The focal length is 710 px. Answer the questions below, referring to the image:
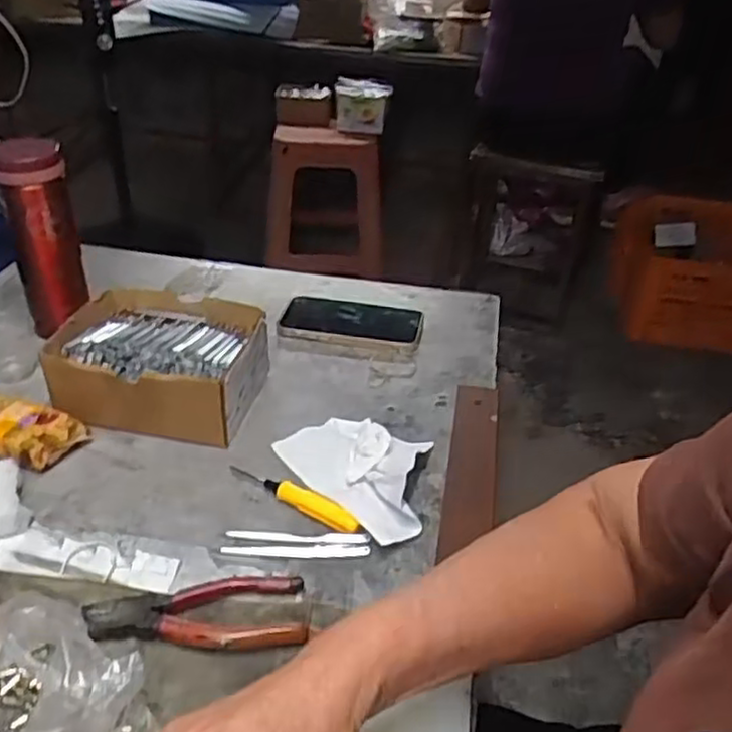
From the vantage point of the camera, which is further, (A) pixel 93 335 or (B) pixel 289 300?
(B) pixel 289 300

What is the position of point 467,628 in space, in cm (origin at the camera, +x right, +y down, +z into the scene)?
(4.7, 12.3, 33.4)

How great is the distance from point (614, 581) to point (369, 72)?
5.287 feet

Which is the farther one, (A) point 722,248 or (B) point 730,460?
(A) point 722,248

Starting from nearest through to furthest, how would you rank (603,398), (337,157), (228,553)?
(228,553) → (603,398) → (337,157)

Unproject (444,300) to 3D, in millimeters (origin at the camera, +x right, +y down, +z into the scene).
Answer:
(86, -72, 782)

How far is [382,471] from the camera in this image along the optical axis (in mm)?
546

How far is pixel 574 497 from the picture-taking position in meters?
0.385

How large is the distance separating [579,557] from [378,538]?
0.170 metres

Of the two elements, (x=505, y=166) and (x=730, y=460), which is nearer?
(x=730, y=460)

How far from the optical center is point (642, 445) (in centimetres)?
147.1

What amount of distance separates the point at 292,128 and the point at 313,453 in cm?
132.6

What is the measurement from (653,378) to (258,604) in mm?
1351

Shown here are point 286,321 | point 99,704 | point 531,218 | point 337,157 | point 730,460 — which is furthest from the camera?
point 531,218

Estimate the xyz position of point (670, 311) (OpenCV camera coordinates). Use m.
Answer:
(0.713, -0.129, 1.676)

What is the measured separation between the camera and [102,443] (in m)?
0.588

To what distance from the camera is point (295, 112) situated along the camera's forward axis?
5.687 ft

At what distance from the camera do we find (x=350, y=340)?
71.2cm

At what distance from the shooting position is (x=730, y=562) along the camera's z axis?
282mm

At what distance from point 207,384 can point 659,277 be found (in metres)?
1.422

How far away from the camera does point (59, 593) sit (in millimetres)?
465

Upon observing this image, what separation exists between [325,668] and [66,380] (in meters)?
0.380

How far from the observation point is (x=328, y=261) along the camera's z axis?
2004mm
